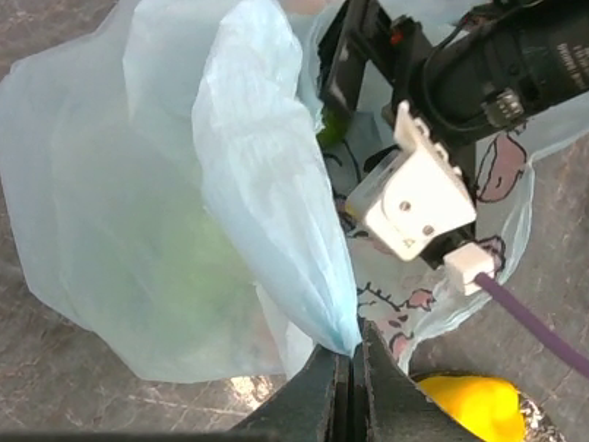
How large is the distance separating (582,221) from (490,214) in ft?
0.944

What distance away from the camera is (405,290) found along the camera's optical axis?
0.338m

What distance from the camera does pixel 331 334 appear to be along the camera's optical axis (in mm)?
123

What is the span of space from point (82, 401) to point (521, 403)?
1.076 ft

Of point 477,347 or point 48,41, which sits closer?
point 48,41

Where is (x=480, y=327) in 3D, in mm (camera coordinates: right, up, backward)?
(157, -90, -468)

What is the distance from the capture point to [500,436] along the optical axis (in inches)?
14.11

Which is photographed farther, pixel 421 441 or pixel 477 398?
pixel 477 398

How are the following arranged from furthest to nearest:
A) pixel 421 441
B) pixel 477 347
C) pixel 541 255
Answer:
1. pixel 541 255
2. pixel 477 347
3. pixel 421 441

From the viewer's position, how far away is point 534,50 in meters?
0.272

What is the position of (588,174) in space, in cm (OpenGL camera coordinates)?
(30.7, 4.9, -57.2)

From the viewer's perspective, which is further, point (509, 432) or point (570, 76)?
point (509, 432)

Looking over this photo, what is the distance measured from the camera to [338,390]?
0.098 m

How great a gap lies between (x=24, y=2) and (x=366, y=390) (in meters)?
0.394

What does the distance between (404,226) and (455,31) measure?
11.9 cm

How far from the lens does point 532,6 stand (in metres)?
0.271

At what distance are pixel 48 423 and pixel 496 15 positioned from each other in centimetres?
33.2

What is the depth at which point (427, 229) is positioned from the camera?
277 mm

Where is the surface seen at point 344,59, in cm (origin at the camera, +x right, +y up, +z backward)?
(2.7, 8.6, -31.3)

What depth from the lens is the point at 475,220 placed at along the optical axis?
0.959ft

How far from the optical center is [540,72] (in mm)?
276

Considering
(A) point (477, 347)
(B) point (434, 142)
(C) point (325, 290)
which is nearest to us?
(C) point (325, 290)

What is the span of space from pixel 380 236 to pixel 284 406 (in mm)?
192
